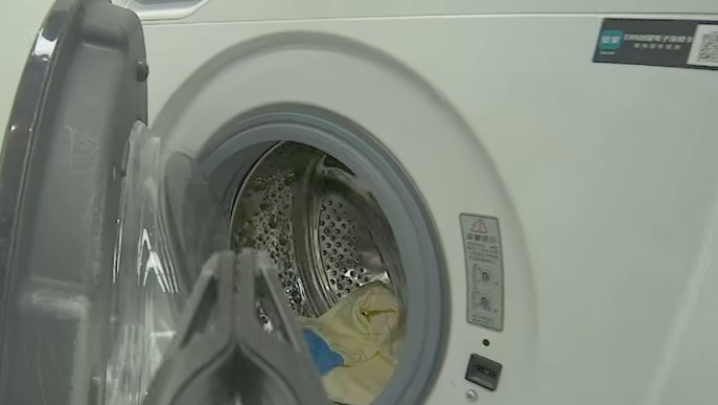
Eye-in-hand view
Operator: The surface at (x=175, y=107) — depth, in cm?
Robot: 51.0 centimetres
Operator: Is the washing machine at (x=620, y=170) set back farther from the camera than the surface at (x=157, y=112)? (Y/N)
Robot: N
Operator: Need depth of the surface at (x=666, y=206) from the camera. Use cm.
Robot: 30.7 centimetres
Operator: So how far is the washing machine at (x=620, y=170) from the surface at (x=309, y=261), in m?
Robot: 0.467 metres
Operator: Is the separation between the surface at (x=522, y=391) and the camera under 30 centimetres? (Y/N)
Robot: N
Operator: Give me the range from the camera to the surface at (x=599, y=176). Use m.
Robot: 0.320 metres
